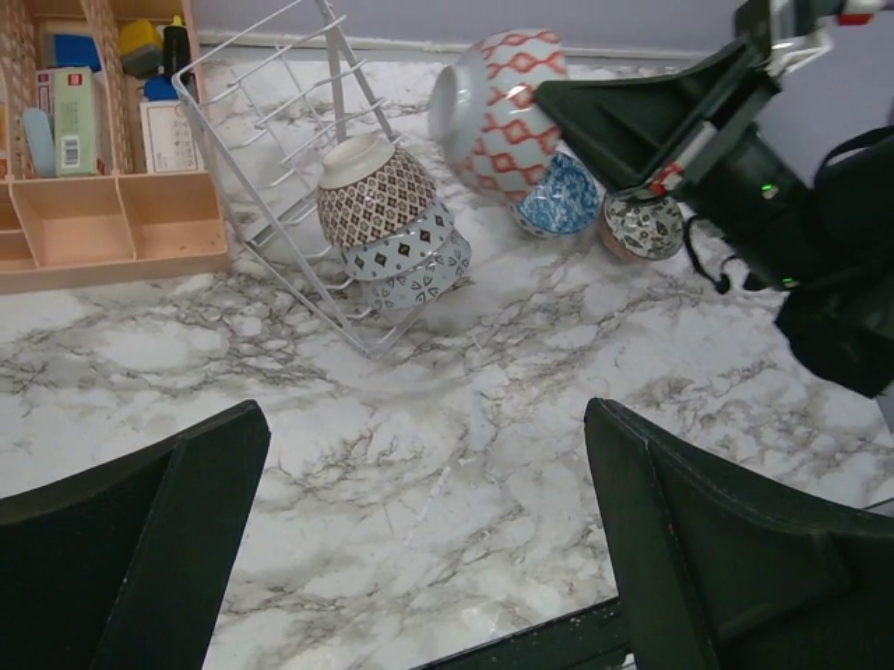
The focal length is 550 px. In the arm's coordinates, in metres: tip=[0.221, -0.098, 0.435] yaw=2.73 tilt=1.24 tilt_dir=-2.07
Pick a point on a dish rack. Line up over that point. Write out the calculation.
Dish rack: pixel (274, 219)
Where the gripper would land: (328, 504)
Error right in the image ≈ -0.070 m
Error up in the image ≈ 0.231 m
Image right, in the arm's axes = (cos(yaw), sin(yaw)) = (cos(2.73), sin(2.73)) = (-0.916, 0.400)
Image up, in the arm's axes = (-sin(yaw), cos(yaw)) = (-0.400, -0.916)
Move = error right * image right + error up * image up = -0.070 * (-0.916, 0.400) + 0.231 * (-0.400, -0.916) = (-0.028, -0.240) m
Target = tip + move = (0.221, -0.098) + (-0.028, -0.240) = (0.193, -0.338) m
Distance to move = sqrt((-0.028)^2 + (-0.240)^2) = 0.242 m
Lined up before the move (within 0.02 m)? 0.242 >= 0.02, so no
